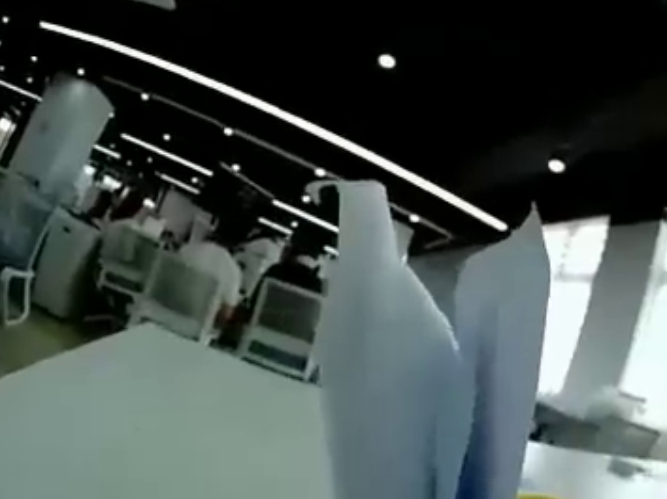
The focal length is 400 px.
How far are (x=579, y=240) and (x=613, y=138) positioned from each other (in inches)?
52.96

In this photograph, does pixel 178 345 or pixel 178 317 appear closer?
pixel 178 345

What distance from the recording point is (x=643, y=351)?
7.030ft

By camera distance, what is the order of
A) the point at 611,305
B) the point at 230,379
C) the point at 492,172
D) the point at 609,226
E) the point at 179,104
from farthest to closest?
the point at 179,104, the point at 492,172, the point at 609,226, the point at 611,305, the point at 230,379

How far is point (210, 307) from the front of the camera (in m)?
2.087

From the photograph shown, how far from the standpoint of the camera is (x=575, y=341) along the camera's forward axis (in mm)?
2862

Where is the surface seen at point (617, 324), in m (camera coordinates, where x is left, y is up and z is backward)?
(-2.194, -0.566, -2.487)

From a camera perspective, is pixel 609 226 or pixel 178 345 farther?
pixel 609 226

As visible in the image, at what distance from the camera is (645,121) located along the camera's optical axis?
1.990m

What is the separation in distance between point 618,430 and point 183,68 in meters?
4.917

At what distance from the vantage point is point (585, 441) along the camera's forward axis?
6.431ft

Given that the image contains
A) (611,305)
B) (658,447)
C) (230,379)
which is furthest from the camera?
(611,305)

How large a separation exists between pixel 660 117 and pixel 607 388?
6.262 ft

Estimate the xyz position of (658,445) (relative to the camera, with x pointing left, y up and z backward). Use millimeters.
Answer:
(-1704, -1071, -1416)

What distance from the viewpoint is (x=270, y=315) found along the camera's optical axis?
238.8 centimetres

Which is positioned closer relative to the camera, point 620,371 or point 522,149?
point 620,371

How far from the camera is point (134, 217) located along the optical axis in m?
3.371

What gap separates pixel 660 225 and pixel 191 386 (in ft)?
11.182

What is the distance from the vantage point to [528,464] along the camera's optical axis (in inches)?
29.84

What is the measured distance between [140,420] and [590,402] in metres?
2.597

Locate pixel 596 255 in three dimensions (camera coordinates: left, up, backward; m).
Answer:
(-2.372, -0.002, -3.053)

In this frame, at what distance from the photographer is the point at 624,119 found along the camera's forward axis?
6.954 feet

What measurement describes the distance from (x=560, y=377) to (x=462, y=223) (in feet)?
10.044
